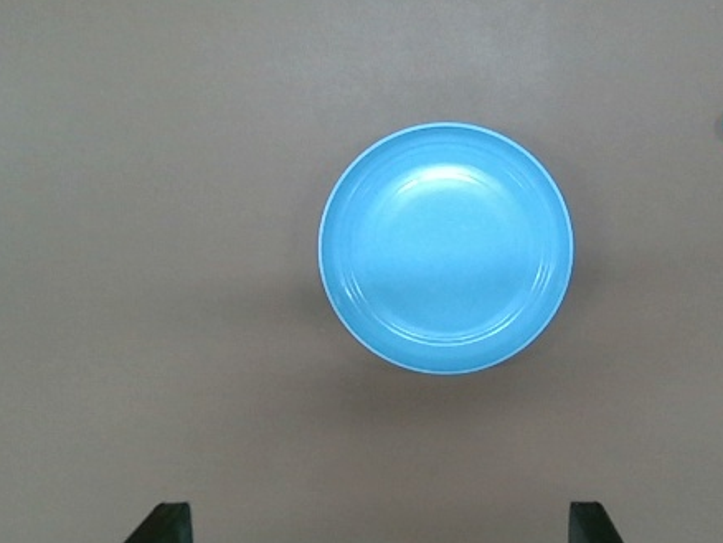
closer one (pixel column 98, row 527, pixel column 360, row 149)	pixel column 360, row 149
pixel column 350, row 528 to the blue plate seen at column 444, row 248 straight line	0.265m
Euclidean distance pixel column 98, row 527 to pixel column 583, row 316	0.467m
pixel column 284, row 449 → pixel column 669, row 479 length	0.336m
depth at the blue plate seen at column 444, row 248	0.512m
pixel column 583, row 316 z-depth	0.514m
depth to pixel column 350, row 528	0.569m
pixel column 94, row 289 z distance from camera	0.554m
